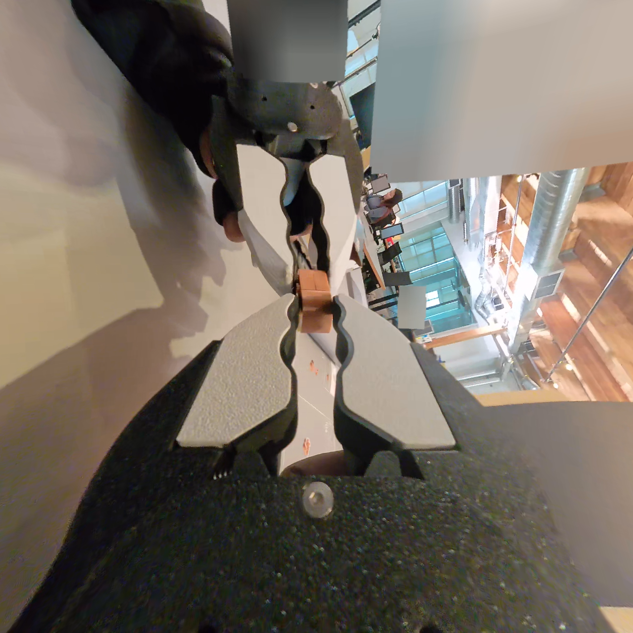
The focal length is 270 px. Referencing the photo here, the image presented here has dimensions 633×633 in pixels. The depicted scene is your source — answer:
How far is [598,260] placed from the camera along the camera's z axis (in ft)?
12.305

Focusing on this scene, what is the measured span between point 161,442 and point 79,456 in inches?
3.64

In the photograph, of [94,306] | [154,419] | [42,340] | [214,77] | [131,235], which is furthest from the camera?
[214,77]

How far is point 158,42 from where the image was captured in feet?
0.635

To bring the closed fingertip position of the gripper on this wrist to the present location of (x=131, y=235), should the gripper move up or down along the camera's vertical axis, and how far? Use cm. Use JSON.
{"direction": "up", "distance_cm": 4.2}

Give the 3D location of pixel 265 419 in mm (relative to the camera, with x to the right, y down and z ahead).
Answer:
(-13, 26, 68)

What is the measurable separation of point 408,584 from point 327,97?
22.6 cm

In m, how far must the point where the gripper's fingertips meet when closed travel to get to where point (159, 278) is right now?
0.113

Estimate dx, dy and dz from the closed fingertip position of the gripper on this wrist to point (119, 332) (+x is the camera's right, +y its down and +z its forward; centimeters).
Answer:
(-10.9, 1.8, 0.3)

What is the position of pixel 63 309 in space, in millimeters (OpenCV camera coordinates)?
(-121, -4, 127)

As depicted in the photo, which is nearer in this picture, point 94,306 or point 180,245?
point 94,306

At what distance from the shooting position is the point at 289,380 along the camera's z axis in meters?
0.079

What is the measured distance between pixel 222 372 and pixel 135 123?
0.229 meters

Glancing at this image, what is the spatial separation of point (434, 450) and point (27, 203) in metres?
0.196

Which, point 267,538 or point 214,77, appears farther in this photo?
point 214,77

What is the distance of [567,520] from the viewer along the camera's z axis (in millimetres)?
431

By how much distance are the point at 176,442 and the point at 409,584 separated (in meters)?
0.053

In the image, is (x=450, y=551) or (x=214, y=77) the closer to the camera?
(x=450, y=551)

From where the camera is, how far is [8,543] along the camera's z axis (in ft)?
0.305

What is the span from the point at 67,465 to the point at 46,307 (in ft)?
0.229

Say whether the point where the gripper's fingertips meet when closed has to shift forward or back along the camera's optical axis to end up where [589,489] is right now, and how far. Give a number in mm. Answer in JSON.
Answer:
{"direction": "forward", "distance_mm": 308}

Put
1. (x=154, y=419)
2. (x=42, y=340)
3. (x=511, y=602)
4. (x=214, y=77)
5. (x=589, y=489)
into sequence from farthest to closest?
(x=589, y=489) → (x=214, y=77) → (x=42, y=340) → (x=154, y=419) → (x=511, y=602)

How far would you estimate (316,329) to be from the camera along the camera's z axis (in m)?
0.142

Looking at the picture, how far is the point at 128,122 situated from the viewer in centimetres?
19.4

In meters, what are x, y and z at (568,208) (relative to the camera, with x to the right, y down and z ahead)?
(2.754, -1.182, 2.898)

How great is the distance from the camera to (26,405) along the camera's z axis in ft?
0.349

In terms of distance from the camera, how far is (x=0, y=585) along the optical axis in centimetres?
8.9
